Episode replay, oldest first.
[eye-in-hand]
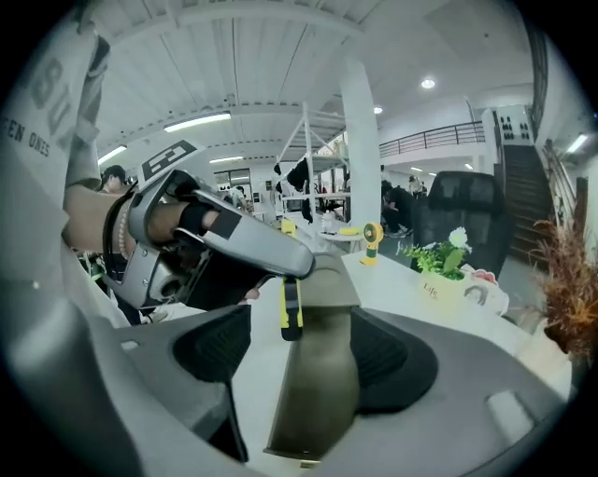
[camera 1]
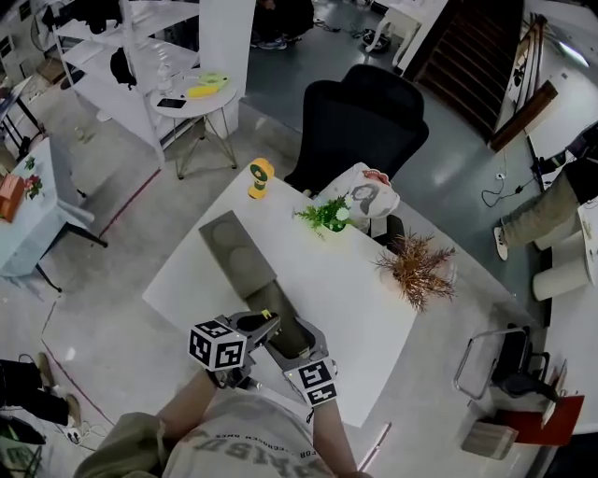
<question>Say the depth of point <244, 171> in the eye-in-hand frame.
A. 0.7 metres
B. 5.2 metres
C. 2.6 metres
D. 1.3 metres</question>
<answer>B</answer>
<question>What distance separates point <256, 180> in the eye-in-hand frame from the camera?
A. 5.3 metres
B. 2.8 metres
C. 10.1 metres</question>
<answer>A</answer>
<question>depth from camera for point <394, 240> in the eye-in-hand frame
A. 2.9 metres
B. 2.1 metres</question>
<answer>B</answer>
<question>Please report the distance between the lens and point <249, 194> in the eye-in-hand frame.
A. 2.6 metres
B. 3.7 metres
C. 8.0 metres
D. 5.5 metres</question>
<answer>D</answer>
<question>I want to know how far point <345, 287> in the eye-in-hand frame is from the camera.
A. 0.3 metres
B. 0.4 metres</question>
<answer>A</answer>
